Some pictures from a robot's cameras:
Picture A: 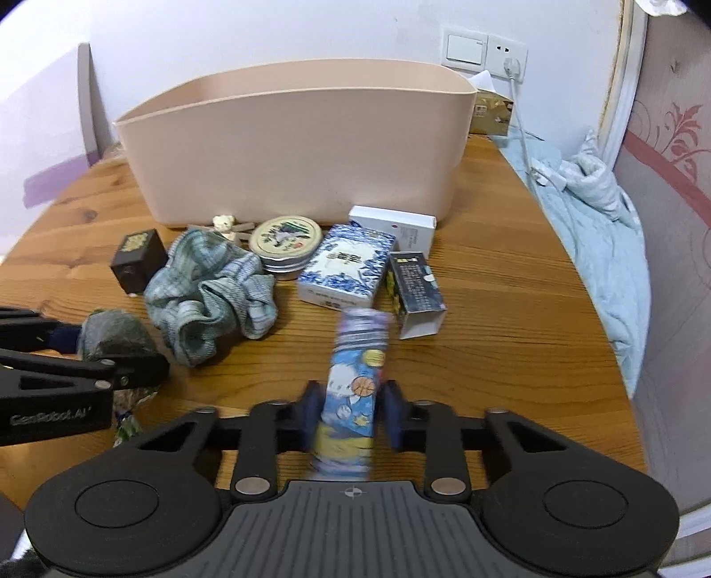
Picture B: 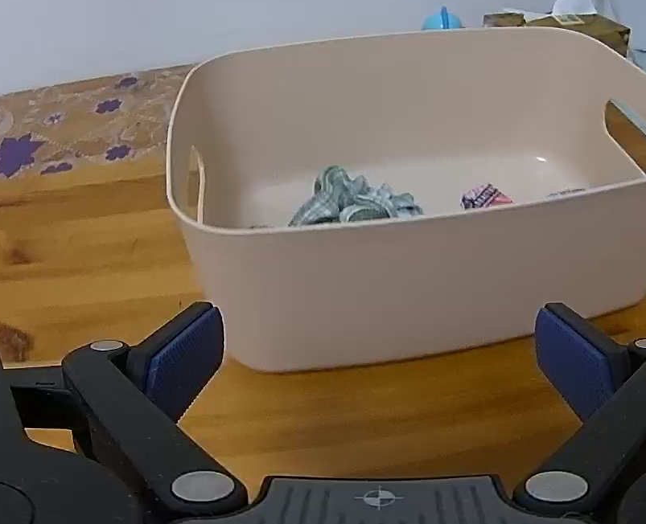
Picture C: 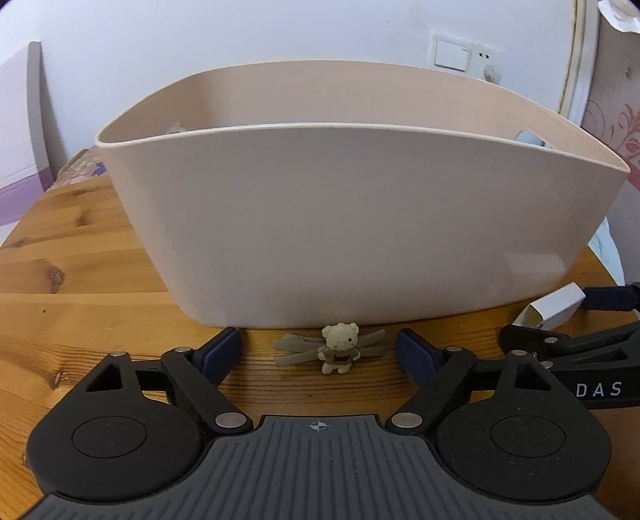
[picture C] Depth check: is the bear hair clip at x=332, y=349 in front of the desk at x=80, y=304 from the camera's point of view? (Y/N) Y
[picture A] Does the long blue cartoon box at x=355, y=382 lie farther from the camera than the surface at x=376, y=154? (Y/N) N
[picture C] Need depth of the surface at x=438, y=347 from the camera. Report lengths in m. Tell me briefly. Roughly 0.159 m from the viewpoint.
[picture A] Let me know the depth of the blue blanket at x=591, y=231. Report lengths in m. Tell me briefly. It's 0.394 m away.
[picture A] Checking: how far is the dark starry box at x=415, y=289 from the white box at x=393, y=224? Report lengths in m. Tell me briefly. I get 0.058 m.
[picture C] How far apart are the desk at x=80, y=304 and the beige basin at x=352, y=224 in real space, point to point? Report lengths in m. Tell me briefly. approx 0.214 m
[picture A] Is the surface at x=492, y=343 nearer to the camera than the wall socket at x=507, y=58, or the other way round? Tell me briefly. It looks like the surface at x=492, y=343 is nearer.
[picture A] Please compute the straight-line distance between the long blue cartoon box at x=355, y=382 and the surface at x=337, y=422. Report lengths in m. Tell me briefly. Estimated: 0.019 m.
